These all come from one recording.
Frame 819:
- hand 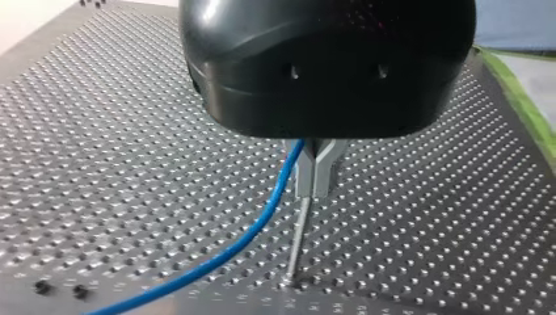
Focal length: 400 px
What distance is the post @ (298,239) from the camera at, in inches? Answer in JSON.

{"answer_in": 12.3}

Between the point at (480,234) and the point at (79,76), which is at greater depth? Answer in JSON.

{"answer": "point at (79,76)"}

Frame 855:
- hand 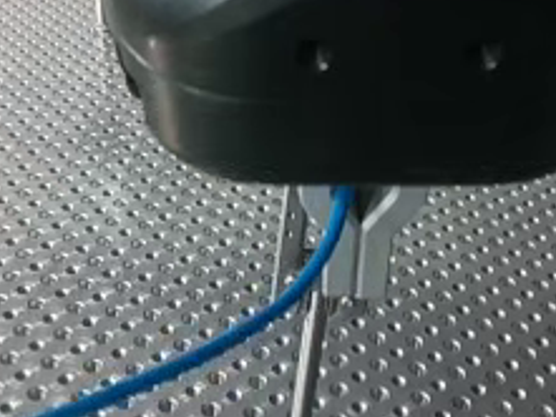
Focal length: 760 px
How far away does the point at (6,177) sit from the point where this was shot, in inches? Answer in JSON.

{"answer_in": 19.7}

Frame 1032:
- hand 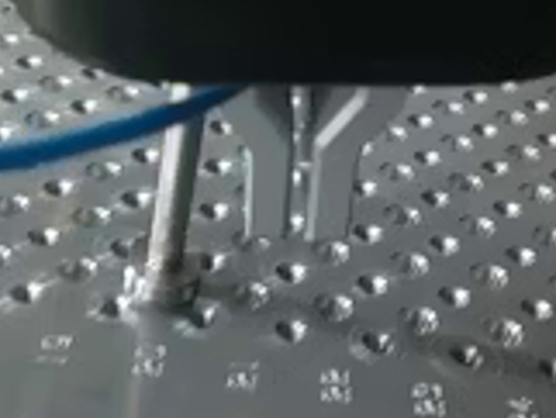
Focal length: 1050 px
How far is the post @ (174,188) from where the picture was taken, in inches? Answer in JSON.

{"answer_in": 8.7}

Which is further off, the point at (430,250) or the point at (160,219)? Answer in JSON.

{"answer": "point at (430,250)"}

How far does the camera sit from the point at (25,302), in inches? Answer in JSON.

{"answer_in": 9.1}

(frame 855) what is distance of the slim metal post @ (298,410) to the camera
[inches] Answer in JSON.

{"answer_in": 11.3}

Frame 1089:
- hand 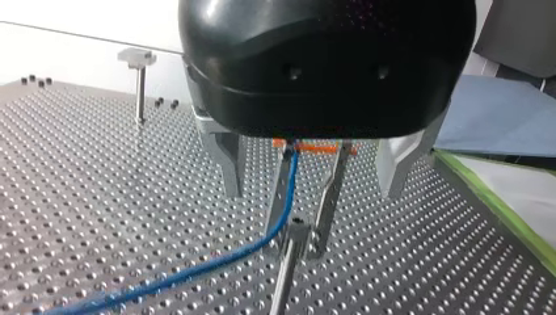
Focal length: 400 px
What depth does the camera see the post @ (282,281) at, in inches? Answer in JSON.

{"answer_in": 8.1}

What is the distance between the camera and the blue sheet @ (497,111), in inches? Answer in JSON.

{"answer_in": 39.9}

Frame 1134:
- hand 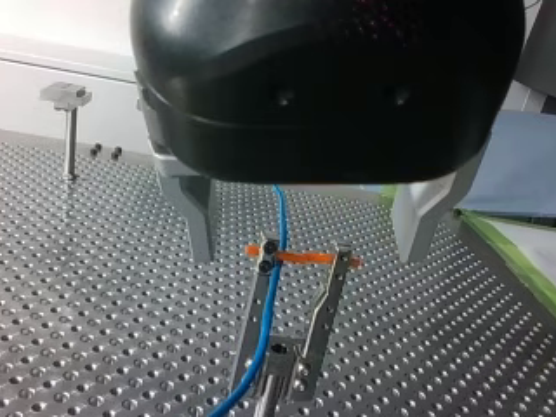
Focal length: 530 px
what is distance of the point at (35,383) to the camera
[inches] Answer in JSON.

{"answer_in": 12.5}

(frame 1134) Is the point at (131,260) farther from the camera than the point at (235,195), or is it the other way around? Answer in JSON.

{"answer": "point at (235,195)"}

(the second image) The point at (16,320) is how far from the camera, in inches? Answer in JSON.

{"answer_in": 15.4}

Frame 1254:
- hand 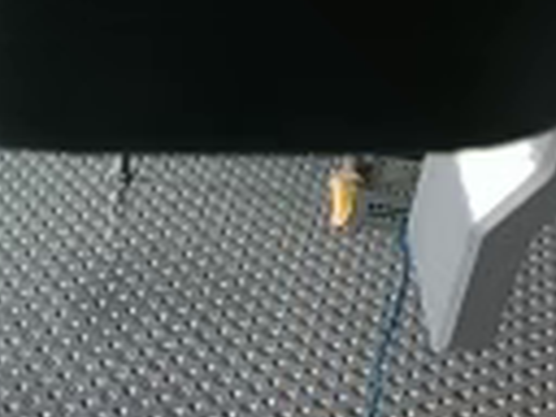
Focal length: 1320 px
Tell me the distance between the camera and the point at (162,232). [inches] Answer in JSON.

{"answer_in": 36.3}

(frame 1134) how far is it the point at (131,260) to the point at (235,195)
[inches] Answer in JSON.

{"answer_in": 9.8}

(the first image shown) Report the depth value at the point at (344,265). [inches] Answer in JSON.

{"answer_in": 14.3}

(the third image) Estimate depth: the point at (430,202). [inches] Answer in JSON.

{"answer_in": 11.5}

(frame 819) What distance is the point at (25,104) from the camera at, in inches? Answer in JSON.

{"answer_in": 20.0}

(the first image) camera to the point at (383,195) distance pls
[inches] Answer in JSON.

{"answer_in": 17.6}

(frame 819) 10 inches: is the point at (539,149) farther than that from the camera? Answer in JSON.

{"answer": true}

